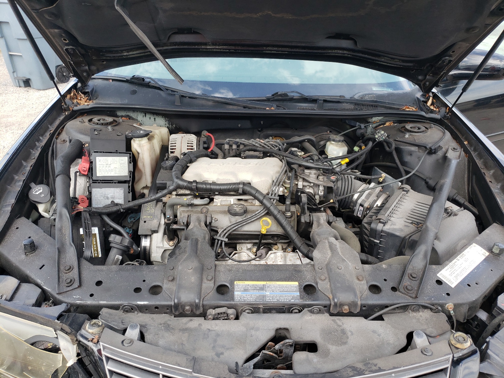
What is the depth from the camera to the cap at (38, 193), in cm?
116.4
